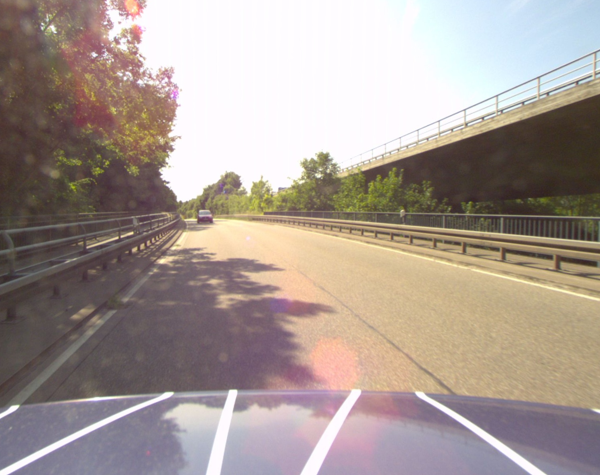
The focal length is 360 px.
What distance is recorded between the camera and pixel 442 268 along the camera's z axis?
9968mm

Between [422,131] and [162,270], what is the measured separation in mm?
22667

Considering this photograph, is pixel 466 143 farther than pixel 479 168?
No

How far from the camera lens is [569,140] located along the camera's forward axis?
21.5 metres

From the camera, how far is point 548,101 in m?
17.5

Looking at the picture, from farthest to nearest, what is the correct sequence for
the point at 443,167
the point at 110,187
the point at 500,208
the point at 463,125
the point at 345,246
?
the point at 500,208
the point at 443,167
the point at 110,187
the point at 463,125
the point at 345,246

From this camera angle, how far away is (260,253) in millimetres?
13040

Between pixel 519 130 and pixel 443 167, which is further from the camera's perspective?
pixel 443 167

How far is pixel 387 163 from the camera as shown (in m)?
31.2

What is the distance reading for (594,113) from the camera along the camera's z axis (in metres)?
18.0

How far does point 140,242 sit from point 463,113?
20.1m

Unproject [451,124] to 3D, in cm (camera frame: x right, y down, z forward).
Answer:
(893, -696, 2395)

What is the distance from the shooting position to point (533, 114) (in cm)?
1822

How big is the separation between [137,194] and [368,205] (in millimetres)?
20874

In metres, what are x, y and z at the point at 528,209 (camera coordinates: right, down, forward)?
(37.67, -5.08, 70.11)

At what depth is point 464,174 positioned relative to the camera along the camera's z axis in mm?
29653

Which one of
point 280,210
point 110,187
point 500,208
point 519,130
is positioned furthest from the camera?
point 500,208

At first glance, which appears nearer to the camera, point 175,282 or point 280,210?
point 175,282

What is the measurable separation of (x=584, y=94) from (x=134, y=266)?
17.9 m

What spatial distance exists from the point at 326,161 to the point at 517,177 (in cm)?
1413

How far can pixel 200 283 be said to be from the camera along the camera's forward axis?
7952 millimetres

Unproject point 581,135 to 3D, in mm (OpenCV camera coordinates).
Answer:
(13696, -5219, 20833)

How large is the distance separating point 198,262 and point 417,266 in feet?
20.2
